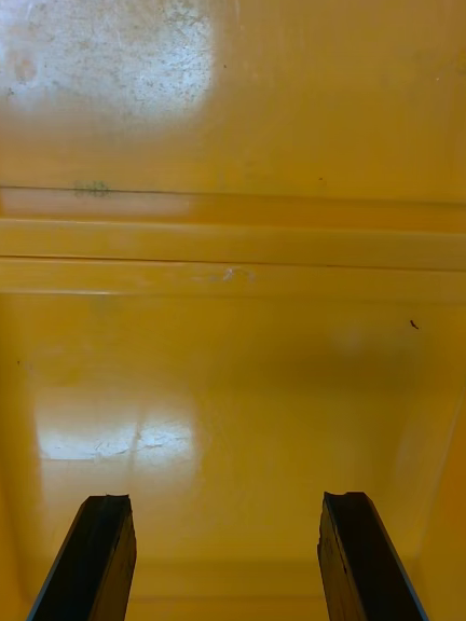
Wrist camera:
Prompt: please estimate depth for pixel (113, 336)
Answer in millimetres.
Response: 246 millimetres

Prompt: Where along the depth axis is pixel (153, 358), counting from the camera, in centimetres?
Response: 25.2 centimetres

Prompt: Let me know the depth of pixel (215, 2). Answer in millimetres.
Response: 190 millimetres

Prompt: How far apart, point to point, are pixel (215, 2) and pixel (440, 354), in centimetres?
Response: 22.5 centimetres

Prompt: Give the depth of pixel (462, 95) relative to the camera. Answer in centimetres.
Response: 20.7 centimetres

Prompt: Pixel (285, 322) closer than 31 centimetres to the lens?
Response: yes

